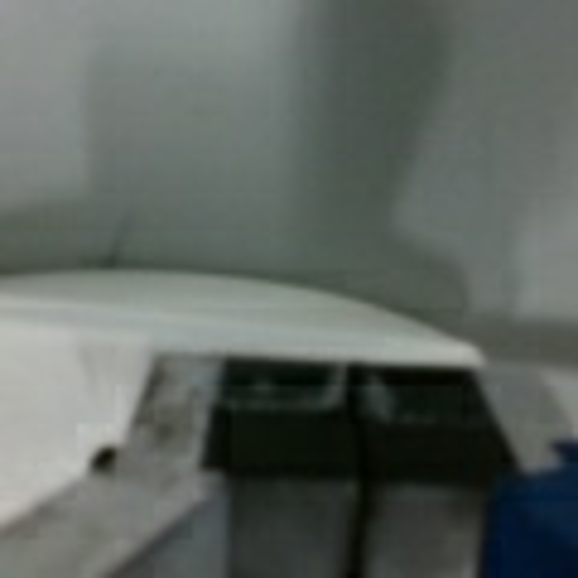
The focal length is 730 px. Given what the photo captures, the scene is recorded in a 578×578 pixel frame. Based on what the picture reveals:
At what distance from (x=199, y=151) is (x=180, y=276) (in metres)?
0.013

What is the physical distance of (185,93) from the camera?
72mm

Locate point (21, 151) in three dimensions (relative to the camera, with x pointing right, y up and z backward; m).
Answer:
(-0.029, 0.016, -0.075)

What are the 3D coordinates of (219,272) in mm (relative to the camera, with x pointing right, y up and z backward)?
(-10, 4, -79)

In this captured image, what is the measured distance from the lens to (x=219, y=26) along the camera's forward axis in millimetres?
70

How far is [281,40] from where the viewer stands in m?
0.070

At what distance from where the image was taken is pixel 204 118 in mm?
73

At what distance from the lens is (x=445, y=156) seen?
75mm

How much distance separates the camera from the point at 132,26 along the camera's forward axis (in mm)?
70

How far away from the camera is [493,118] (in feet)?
0.240

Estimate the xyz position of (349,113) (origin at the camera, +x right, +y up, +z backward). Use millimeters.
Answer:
(4, 20, -73)

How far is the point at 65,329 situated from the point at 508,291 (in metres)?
0.047

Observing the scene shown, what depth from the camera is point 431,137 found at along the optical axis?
0.074 metres

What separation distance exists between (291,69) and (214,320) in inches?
1.01

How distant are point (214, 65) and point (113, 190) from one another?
1.7 cm

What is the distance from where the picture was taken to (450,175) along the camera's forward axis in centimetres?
7.6

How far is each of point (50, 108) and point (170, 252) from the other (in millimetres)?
18

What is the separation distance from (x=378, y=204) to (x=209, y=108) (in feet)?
0.065
